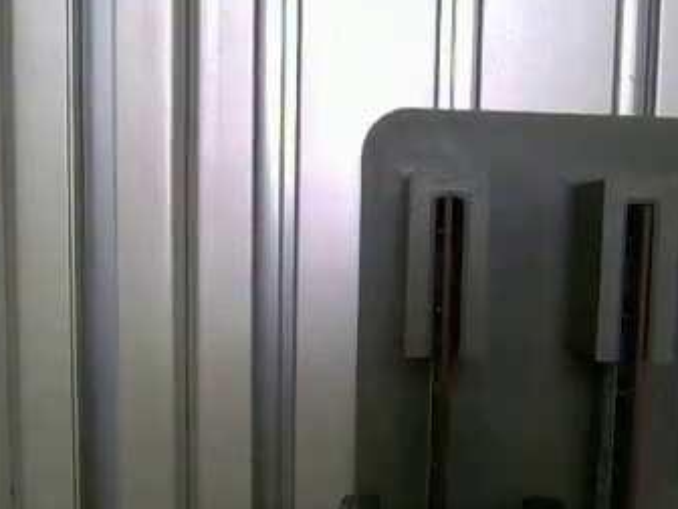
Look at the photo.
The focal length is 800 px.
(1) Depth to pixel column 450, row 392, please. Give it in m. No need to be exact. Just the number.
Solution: 0.16
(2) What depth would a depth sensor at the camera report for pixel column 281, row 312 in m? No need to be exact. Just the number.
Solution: 0.18
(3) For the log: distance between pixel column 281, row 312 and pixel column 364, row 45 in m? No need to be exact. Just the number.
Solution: 0.06
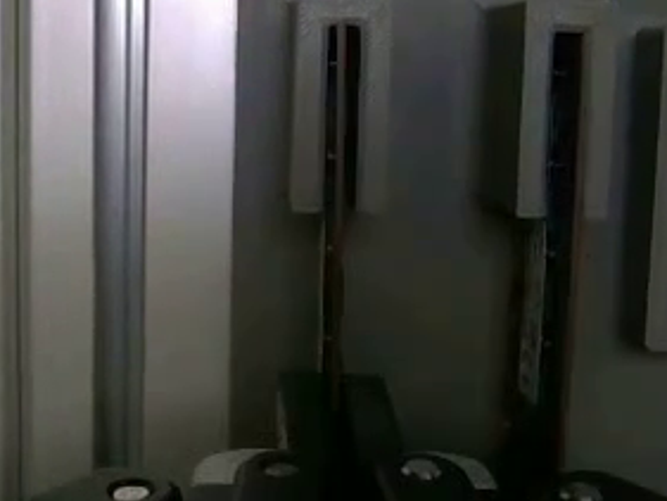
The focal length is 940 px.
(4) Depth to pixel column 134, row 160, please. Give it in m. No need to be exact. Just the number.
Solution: 0.17
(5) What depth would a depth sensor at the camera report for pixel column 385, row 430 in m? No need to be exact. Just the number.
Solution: 0.14
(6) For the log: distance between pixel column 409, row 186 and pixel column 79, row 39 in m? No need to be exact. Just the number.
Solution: 0.07
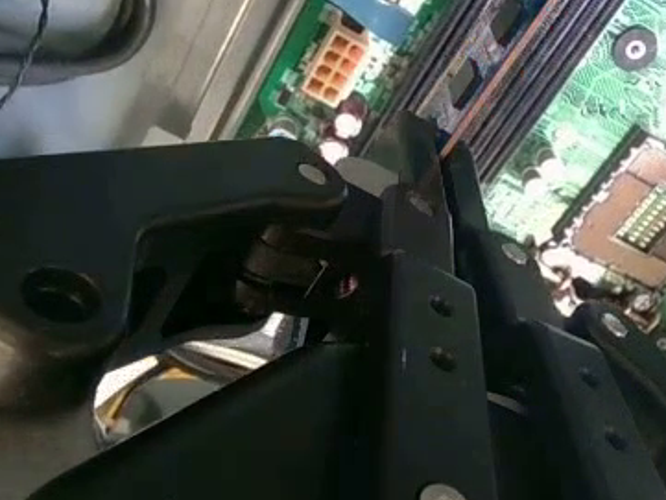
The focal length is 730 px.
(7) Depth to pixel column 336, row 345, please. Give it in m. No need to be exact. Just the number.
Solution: 0.09
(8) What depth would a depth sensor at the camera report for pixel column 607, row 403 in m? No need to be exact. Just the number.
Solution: 0.09
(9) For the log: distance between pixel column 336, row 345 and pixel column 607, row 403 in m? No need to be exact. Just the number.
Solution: 0.03
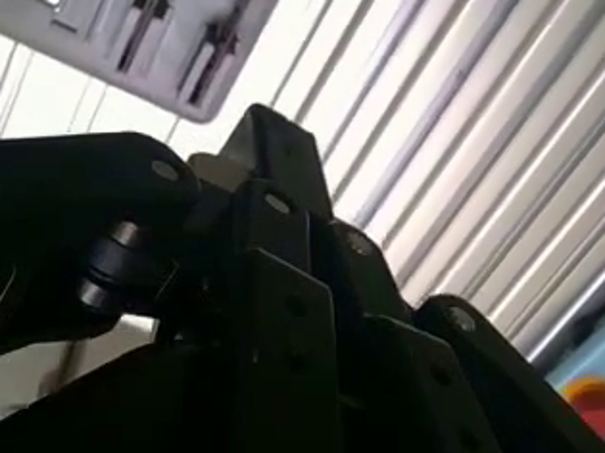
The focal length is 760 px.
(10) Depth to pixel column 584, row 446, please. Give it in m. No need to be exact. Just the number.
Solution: 0.10
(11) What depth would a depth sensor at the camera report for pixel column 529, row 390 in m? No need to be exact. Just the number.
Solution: 0.11
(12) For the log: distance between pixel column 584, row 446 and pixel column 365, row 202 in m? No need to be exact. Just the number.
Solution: 0.31
